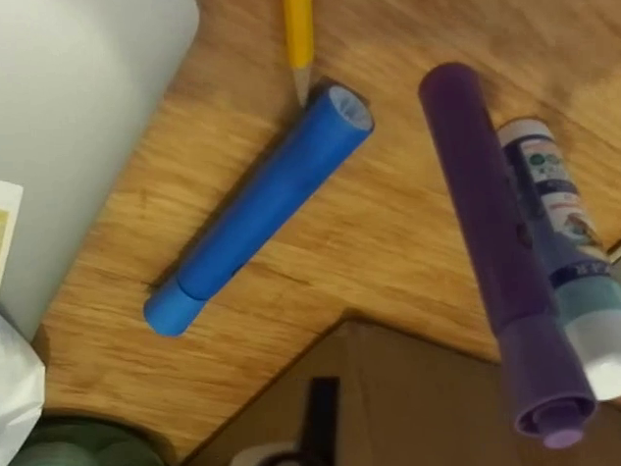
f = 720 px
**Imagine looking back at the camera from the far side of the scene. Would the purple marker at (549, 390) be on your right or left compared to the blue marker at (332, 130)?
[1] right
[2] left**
[2]

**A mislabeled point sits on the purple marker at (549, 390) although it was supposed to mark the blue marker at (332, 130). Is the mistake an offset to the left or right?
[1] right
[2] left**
[1]

